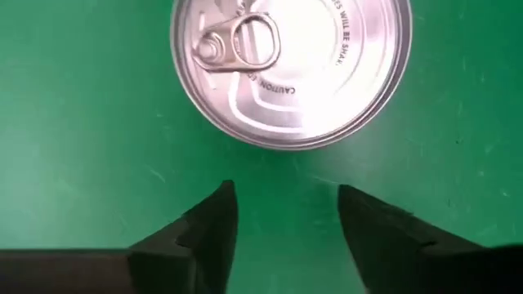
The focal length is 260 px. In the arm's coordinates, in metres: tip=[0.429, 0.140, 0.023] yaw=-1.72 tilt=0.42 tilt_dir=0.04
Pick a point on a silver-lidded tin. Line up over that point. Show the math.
Silver-lidded tin: pixel (291, 64)
Where the gripper would land: (289, 189)
Offset right in the picture ≈ 0.001 m
Offset up in the picture ≈ 0.058 m
Picture right, in the arm's axes = (cos(yaw), sin(yaw)) = (cos(-1.72), sin(-1.72)) = (-0.149, -0.989)
Picture up, in the arm's axes = (-sin(yaw), cos(yaw)) = (0.989, -0.149)
Move = offset right × picture right + offset up × picture up = 0.001 × (-0.149, -0.989) + 0.058 × (0.989, -0.149) = (0.057, -0.010) m
Goal = tip + move = (0.429, 0.140) + (0.057, -0.010) = (0.486, 0.130) m
Distance to move = √(0.057² + (-0.010)²) = 0.058 m
Lined up to begin with (within 0.02 m)? 0.058 ≥ 0.02, so no
